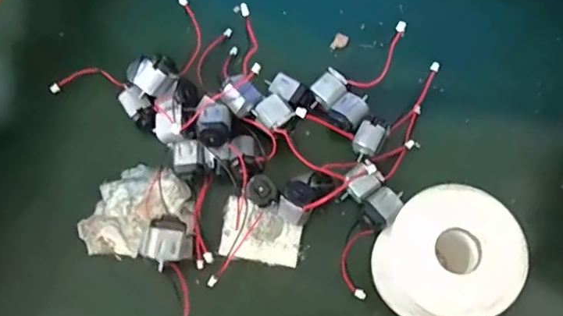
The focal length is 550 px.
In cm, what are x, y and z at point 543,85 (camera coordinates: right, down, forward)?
(17.1, -4.7, 35.5)

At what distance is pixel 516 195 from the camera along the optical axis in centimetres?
33.0

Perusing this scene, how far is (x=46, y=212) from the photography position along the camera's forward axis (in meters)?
0.465

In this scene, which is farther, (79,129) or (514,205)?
(79,129)

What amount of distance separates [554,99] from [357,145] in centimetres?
13.6

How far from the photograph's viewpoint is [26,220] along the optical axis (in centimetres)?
45.4

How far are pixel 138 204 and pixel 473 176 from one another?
20.5cm

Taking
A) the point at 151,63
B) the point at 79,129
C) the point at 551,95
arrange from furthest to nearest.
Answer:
1. the point at 79,129
2. the point at 551,95
3. the point at 151,63

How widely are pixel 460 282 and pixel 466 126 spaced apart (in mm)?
126

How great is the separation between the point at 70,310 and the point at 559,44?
0.460 m

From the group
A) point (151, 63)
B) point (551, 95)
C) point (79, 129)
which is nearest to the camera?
point (151, 63)

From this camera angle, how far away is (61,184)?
46.1 cm

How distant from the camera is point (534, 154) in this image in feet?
1.114

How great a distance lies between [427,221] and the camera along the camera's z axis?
0.265 m

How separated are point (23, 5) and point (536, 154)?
0.348 m

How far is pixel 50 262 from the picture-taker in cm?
48.4

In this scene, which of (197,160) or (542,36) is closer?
(197,160)

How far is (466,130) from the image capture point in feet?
1.138

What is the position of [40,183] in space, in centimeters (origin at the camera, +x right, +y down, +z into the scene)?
(-19.5, 2.1, 44.7)

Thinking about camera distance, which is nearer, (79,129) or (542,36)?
(542,36)

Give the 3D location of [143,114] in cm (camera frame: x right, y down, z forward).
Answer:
(-8.4, -2.7, 33.3)

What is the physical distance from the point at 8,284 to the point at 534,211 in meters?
0.415

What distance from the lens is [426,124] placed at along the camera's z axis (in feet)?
1.135
